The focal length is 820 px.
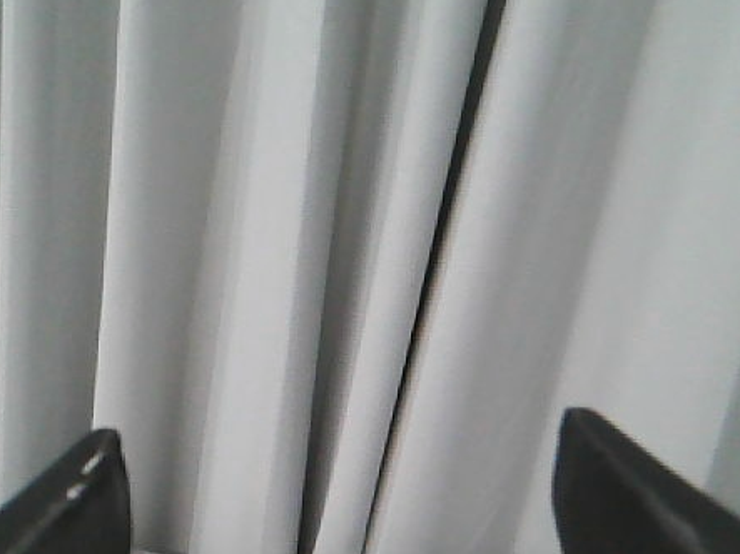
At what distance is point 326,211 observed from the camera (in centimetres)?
61.1

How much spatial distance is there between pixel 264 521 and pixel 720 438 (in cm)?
35.5

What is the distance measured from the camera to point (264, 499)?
66.8cm

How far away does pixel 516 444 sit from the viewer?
0.677 meters

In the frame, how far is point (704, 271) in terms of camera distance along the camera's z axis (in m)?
0.601

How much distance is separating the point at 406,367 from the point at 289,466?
12.4cm

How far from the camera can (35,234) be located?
2.129 feet

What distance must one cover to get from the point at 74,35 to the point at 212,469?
365 mm

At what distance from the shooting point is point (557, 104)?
1.918 ft

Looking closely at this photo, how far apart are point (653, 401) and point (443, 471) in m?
0.168

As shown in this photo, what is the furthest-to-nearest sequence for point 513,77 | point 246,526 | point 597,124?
point 246,526, point 597,124, point 513,77

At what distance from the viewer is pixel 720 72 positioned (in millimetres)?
572

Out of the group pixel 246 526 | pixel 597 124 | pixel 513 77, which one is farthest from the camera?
pixel 246 526

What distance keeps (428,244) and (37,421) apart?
0.371 metres

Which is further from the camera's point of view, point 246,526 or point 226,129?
point 246,526

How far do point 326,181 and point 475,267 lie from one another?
0.413ft

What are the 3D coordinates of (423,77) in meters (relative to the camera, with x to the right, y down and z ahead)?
(0.037, -0.139, 0.571)

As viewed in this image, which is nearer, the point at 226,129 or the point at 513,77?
the point at 513,77

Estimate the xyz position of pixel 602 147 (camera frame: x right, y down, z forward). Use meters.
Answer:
(0.170, -0.095, 0.612)

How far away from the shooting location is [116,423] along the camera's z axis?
669 millimetres

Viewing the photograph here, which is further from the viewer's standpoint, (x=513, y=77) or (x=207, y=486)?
(x=207, y=486)

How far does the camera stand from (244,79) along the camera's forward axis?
23.94 inches

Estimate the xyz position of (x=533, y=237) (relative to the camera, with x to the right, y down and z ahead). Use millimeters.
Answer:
(122, -29, 620)
